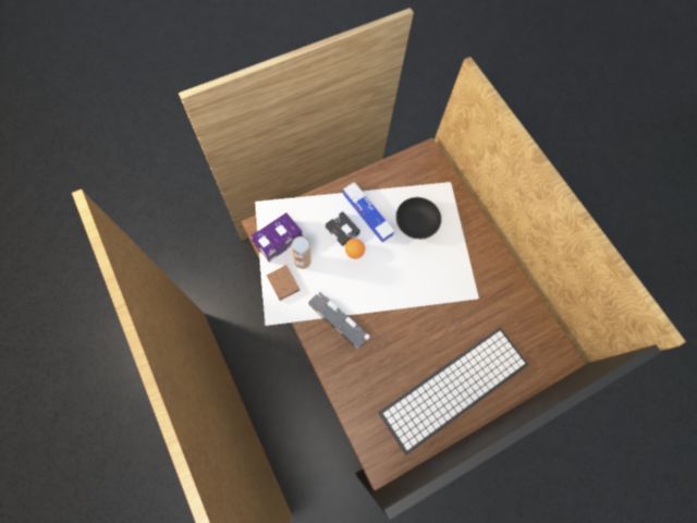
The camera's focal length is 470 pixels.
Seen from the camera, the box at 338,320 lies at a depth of 133 cm.
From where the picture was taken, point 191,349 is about 138 cm away.
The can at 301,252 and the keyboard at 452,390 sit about 57 cm from each other.
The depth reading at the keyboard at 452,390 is 131 cm.
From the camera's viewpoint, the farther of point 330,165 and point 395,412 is point 330,165.
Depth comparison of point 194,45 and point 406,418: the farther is point 194,45.
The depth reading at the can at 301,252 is 130 cm.
